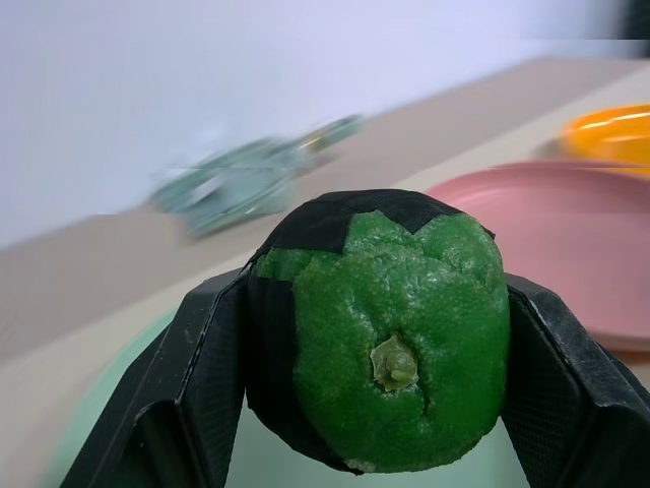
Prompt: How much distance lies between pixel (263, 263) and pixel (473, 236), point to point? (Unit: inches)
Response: 1.5 in

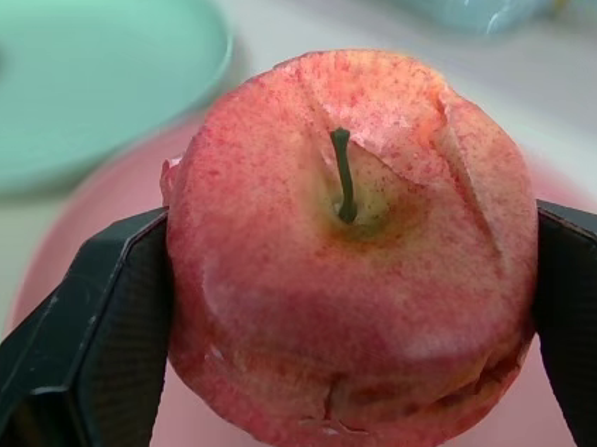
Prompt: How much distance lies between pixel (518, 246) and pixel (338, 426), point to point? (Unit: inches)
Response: 1.4 in

